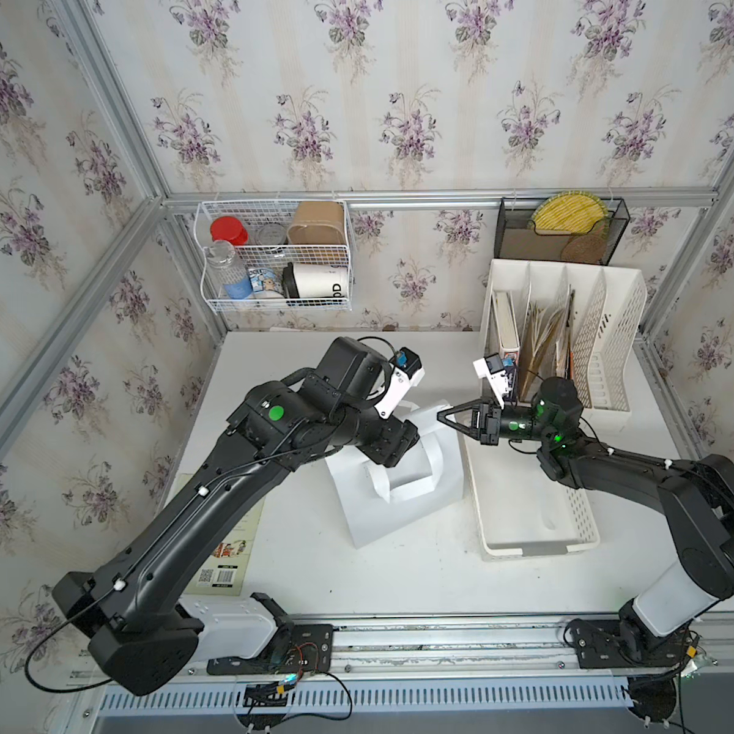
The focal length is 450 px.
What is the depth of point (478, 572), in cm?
83.3
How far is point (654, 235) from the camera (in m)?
1.056
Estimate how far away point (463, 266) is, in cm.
113.1
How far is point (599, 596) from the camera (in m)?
0.809
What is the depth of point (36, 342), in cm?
66.8
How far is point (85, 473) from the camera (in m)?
0.771
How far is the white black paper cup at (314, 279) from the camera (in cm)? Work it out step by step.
Physical span ~ 13.7 cm
Edges: (281, 279), (347, 279)
Span in the image = 347 - 281 = 66 px
Depth = focal length * physical span / span in the image = 450 * 13.7 / 66 = 93.4 cm
